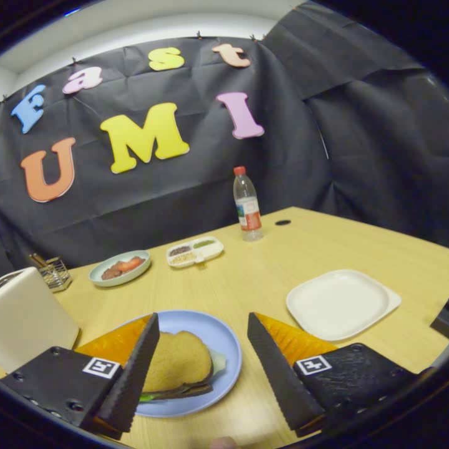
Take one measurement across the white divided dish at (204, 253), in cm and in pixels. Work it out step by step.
True size ≈ 16.6 cm
Edge pixels: (167, 260), (221, 243)
Size in pixels = √((221 - 167)² + (260 - 243)²) = 57 px
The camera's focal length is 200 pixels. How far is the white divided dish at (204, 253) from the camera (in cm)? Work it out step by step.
Depth = focal length × true size / size in pixels = 200 × 16.6 / 57 = 58.2 cm
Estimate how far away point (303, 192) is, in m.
0.959
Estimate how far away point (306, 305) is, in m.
0.240
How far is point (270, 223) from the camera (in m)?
0.752
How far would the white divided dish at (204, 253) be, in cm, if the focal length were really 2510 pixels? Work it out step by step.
Depth = focal length × true size / size in pixels = 2510 × 16.6 / 57 = 731.0 cm
